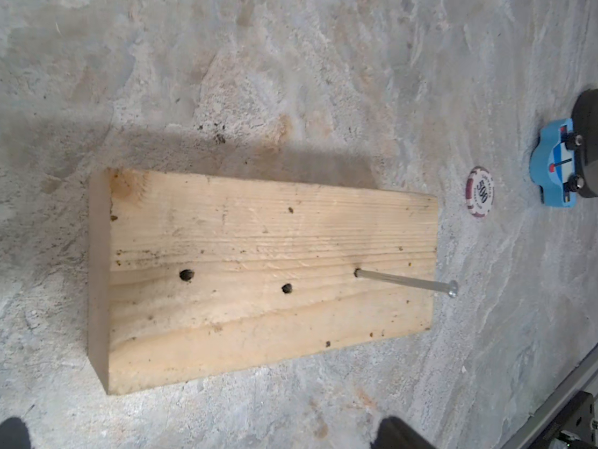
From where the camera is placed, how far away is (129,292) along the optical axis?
118mm

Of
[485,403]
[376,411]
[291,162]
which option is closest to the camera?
[291,162]

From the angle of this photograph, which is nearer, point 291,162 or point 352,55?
point 291,162

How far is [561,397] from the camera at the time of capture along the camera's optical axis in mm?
493

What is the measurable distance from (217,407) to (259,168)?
12.4cm

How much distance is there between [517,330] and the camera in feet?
1.38

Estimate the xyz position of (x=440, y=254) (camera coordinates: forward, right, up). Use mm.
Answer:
(327, 106, -22)

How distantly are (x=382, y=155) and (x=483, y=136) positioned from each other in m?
0.13

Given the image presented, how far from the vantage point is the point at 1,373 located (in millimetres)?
120

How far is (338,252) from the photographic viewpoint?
7.50 inches

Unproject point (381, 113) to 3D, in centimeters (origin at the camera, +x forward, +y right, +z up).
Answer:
(27.1, 5.3, 7.1)

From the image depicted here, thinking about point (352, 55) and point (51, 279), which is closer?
point (51, 279)

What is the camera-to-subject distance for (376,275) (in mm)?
202

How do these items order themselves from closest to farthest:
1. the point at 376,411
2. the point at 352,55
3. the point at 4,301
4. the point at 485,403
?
1. the point at 4,301
2. the point at 352,55
3. the point at 376,411
4. the point at 485,403

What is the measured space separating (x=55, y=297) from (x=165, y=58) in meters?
0.12

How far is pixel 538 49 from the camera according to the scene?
42.1 centimetres

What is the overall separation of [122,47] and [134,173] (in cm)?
6.9

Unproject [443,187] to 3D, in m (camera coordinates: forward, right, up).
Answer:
(0.325, 0.108, 0.027)

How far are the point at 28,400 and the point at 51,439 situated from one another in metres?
0.02

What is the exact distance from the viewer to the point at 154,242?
12.4 cm

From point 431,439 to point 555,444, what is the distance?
192 mm

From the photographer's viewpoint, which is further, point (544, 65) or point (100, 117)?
point (544, 65)

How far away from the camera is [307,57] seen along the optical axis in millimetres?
223
